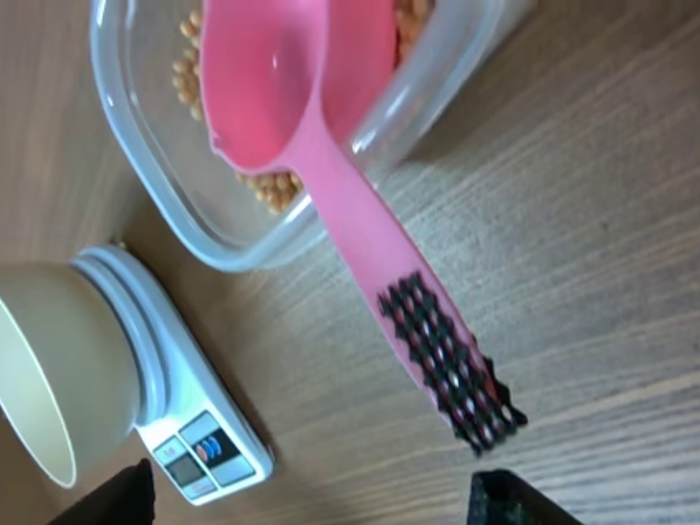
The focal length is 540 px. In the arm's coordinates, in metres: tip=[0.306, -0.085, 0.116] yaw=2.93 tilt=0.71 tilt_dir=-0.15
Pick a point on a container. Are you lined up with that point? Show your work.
Container: pixel (187, 171)
Where the gripper would land if it went straight down: (431, 395)
Gap right in the image ≈ -0.134 m
Gap up in the image ≈ 0.022 m
Image right, in the arm's axes = (cos(yaw), sin(yaw)) = (cos(2.93), sin(2.93)) = (-0.978, 0.210)
Image up, in the arm's axes = (-sin(yaw), cos(yaw)) = (-0.210, -0.978)
Move = gap right * image right + gap up * image up = -0.134 * (-0.978, 0.210) + 0.022 * (-0.210, -0.978) = (0.126, -0.050) m
Target = tip + move = (0.306, -0.085) + (0.126, -0.050) = (0.432, -0.135) m
Distance to move = sqrt(0.126^2 + (-0.050)^2) = 0.136 m
Lined up (within 0.02 m)? 0.136 >= 0.02, so no
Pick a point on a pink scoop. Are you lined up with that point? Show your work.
Pink scoop: pixel (298, 55)
Where the gripper would land if it went straight down: (431, 395)
Gap right in the image ≈ -0.088 m
Gap up in the image ≈ 0.065 m
Image right, in the arm's axes = (cos(yaw), sin(yaw)) = (cos(2.93), sin(2.93)) = (-0.978, 0.210)
Image up, in the arm's axes = (-sin(yaw), cos(yaw)) = (-0.210, -0.978)
Move = gap right * image right + gap up * image up = -0.088 * (-0.978, 0.210) + 0.065 * (-0.210, -0.978) = (0.072, -0.082) m
Target = tip + move = (0.306, -0.085) + (0.072, -0.082) = (0.378, -0.167) m
Distance to move = sqrt(0.072^2 + (-0.082)^2) = 0.109 m
Lined up (within 0.02 m)? 0.109 >= 0.02, so no
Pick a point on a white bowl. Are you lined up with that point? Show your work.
White bowl: pixel (52, 346)
Where the gripper would land if it went straight down: (431, 395)
Gap right in the image ≈ -0.250 m
Gap up in the image ≈ -0.095 m (measured parallel to the ground, though from here the point appears above the landing spot)
Image right, in the arm's axes = (cos(yaw), sin(yaw)) = (cos(2.93), sin(2.93)) = (-0.978, 0.210)
Image up, in the arm's axes = (-sin(yaw), cos(yaw)) = (-0.210, -0.978)
Move = gap right * image right + gap up * image up = -0.250 * (-0.978, 0.210) + (-0.095) * (-0.210, -0.978) = (0.264, 0.040) m
Target = tip + move = (0.306, -0.085) + (0.264, 0.040) = (0.570, -0.045) m
Distance to move = sqrt(0.264^2 + 0.040^2) = 0.267 m
Lined up (within 0.02 m)? 0.267 >= 0.02, so no
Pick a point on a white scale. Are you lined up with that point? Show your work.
White scale: pixel (210, 452)
Where the gripper would land if it went straight down: (431, 395)
Gap right in the image ≈ -0.211 m
Gap up in the image ≈ -0.206 m
Image right, in the arm's axes = (cos(yaw), sin(yaw)) = (cos(2.93), sin(2.93)) = (-0.978, 0.210)
Image up, in the arm's axes = (-sin(yaw), cos(yaw)) = (-0.210, -0.978)
Move = gap right * image right + gap up * image up = -0.211 * (-0.978, 0.210) + (-0.206) * (-0.210, -0.978) = (0.250, 0.157) m
Target = tip + move = (0.306, -0.085) + (0.250, 0.157) = (0.556, 0.072) m
Distance to move = sqrt(0.250^2 + 0.157^2) = 0.295 m
Lined up (within 0.02 m)? 0.295 >= 0.02, so no
